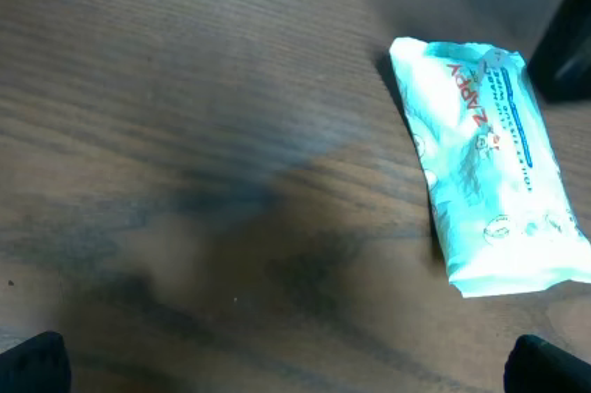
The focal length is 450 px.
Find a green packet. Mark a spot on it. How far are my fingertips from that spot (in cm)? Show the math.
Where the fingertips would meet: at (279, 358), depth ≈ 9.5 cm
Green packet: at (512, 239), depth ≈ 18.1 cm
Ahead = object depth − fingertip depth = 18.1 − 9.5 = 8.6 cm
Right of the fingertips ≈ 9.3 cm
Down from the fingertips ≈ -1.8 cm
Total distance = √(ahead² + right² + down²) = √(8.6² + 9.3² + (-1.8)²) = 12.8 cm
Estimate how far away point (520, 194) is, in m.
0.185
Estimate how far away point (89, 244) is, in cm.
17.4
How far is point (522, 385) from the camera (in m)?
0.089
